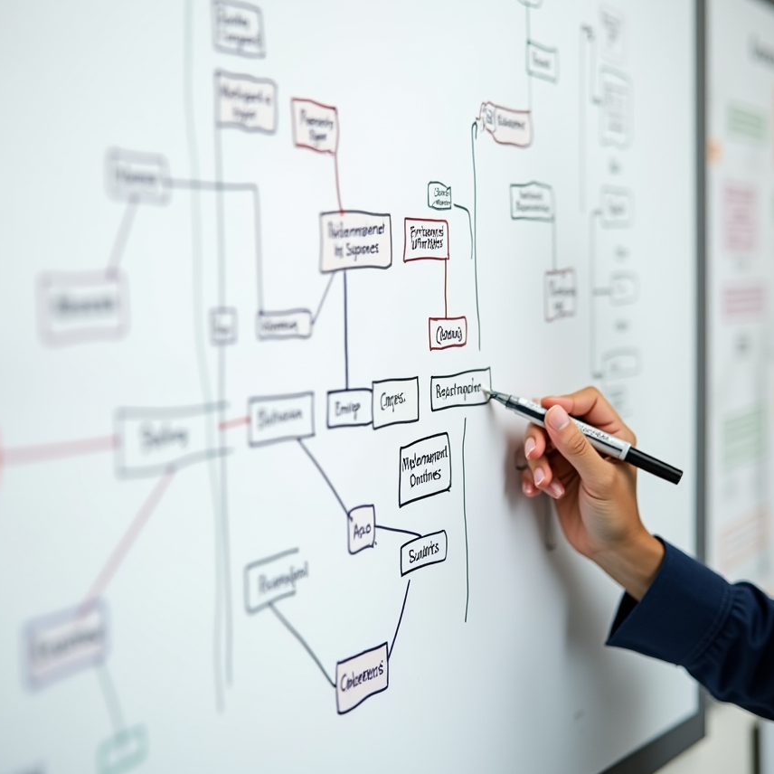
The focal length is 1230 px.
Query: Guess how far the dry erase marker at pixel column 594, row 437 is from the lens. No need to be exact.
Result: Depth: 75 cm.
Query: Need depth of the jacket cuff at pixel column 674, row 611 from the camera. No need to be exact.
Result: Roughly 82 cm from the viewpoint.
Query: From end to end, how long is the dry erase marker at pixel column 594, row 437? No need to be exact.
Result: I'd say 13 cm.
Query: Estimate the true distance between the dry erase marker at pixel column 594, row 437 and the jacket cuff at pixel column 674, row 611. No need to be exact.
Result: About 15 cm apart.
